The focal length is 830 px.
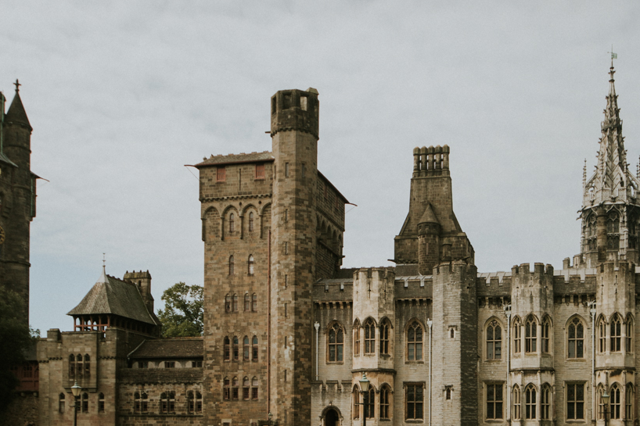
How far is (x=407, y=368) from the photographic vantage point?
51.1 m

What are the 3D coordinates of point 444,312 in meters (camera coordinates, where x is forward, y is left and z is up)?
(50.01, -7.55, -6.06)

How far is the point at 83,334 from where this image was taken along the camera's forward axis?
2455 inches

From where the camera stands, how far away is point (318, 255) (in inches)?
2270

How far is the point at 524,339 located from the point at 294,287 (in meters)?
15.1

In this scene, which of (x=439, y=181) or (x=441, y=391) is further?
(x=439, y=181)

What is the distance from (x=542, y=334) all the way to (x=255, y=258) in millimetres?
19863

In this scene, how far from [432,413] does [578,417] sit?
863 centimetres

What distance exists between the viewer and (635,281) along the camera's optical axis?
46336mm

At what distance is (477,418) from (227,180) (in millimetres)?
23457

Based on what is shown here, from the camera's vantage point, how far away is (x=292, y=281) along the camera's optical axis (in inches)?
2125

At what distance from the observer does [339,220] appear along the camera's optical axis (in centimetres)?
6415

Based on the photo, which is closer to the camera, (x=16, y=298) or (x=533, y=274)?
(x=533, y=274)

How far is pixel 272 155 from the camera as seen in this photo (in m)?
57.2

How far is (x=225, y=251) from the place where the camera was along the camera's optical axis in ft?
188

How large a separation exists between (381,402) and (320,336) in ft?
19.6

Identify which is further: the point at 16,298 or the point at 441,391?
the point at 16,298

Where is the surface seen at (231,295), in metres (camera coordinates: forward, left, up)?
(56.71, 5.95, -5.61)

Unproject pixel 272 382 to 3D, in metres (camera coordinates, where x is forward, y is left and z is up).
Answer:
(54.11, 3.07, -11.10)

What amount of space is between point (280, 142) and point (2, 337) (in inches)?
970

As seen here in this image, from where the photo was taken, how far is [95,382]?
202 ft
